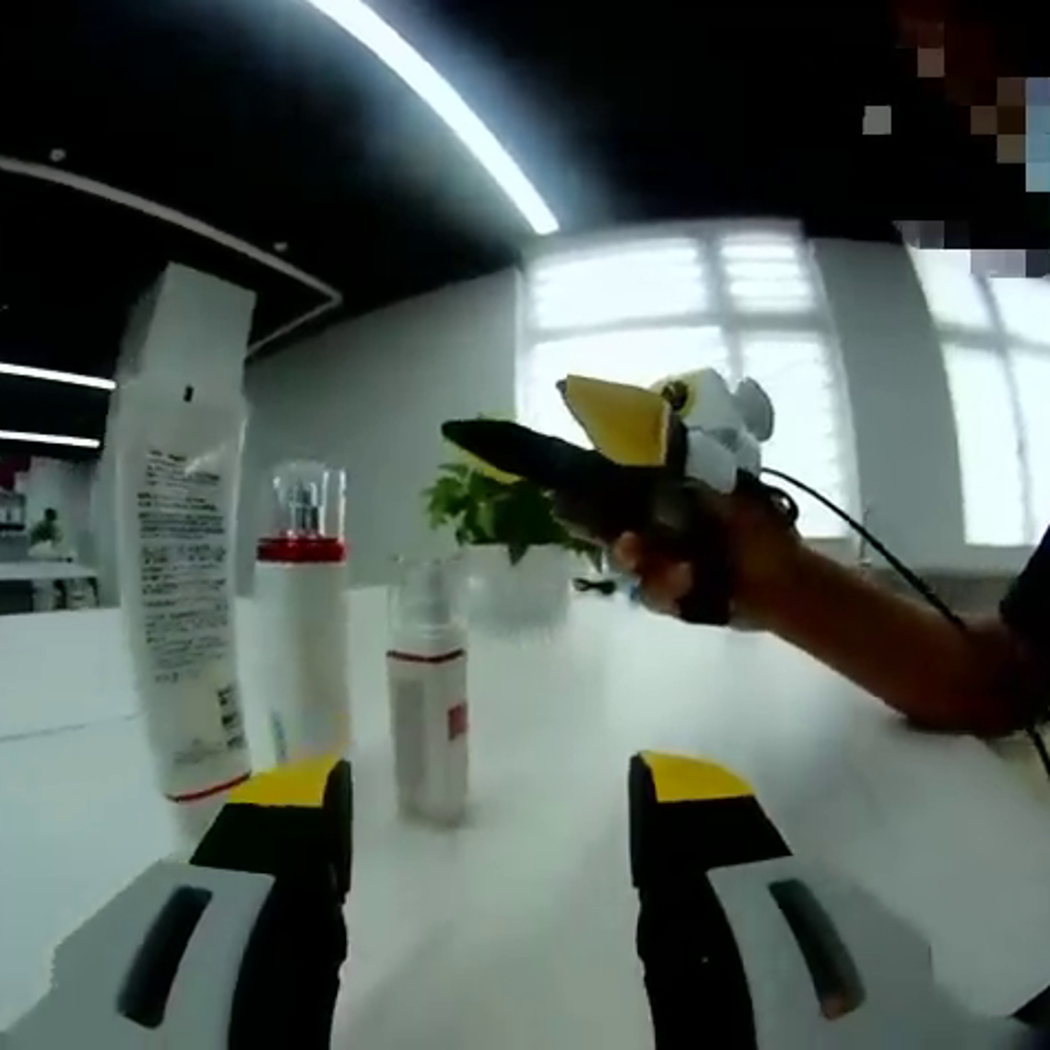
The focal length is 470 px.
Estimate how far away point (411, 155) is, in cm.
169.3
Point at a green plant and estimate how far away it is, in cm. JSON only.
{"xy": [488, 510], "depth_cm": 79.4}
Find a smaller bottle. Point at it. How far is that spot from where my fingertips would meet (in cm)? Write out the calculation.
Where the fingertips would meet: at (474, 729), depth ≈ 12.4 cm
Smaller bottle: at (429, 713), depth ≈ 18.2 cm
Ahead = object depth - fingertip depth = 18.2 - 12.4 = 5.8 cm
Right of the fingertips ≈ -2.0 cm
Down from the fingertips ≈ 1.7 cm
Distance = sqrt(ahead^2 + right^2 + down^2) = sqrt(5.8^2 + (-2.0)^2 + 1.7^2) = 6.4 cm
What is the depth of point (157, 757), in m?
0.127
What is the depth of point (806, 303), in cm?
173.4
